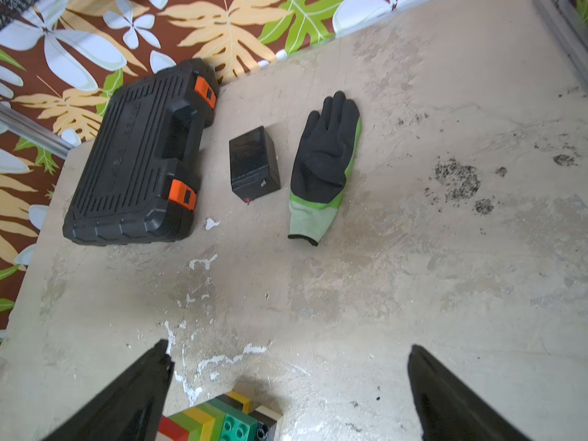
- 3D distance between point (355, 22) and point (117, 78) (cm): 56.1
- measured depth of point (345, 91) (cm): 44.4
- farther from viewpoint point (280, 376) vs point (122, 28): point (122, 28)
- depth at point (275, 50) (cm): 54.8
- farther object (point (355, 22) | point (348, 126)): point (355, 22)
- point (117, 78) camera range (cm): 57.9
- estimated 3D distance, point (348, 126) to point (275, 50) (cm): 29.4
